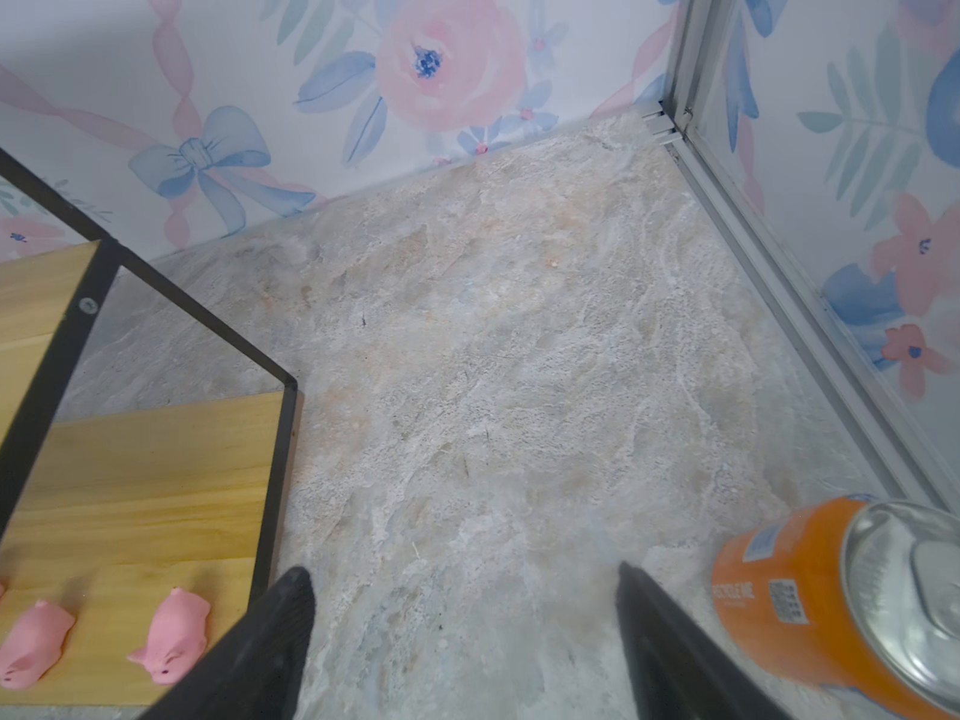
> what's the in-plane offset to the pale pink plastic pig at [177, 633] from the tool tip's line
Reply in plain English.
Relative to where the gripper currently aims, the pale pink plastic pig at [177, 633] lies 17.5 cm to the left and 16.5 cm down.
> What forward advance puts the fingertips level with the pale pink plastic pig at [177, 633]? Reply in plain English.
The along-axis distance from the fingertips to the pale pink plastic pig at [177, 633] works out to 9.0 cm.
